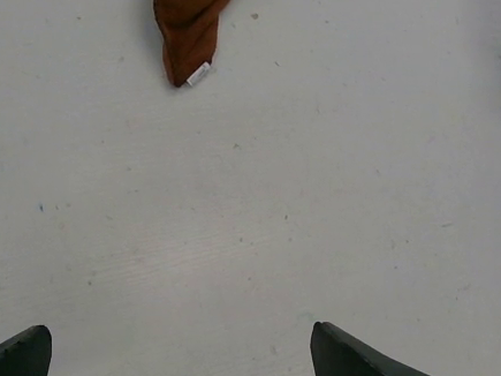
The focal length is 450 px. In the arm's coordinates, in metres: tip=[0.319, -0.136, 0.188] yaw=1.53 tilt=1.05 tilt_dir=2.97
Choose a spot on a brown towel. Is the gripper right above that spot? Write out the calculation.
Brown towel: at (190, 2)
Going straight down, the gripper lands at: (133, 336)
Gap right in the image ≈ 0.033 m
Gap up in the image ≈ 0.255 m
Image right, in the arm's axes = (cos(yaw), sin(yaw)) = (cos(1.53), sin(1.53)) = (0.041, 0.999)
Image up, in the arm's axes = (-sin(yaw), cos(yaw)) = (-0.999, 0.041)
Move = gap right · image right + gap up · image up = 0.033 · (0.041, 0.999) + 0.255 · (-0.999, 0.041) = (-0.253, 0.043) m
Target = tip + move = (0.319, -0.136) + (-0.253, 0.043) = (0.066, -0.093) m
Length of the move = √((-0.253)² + 0.043²) = 0.257 m
Lined up (within 0.02 m)? 0.257 ≥ 0.02, so no
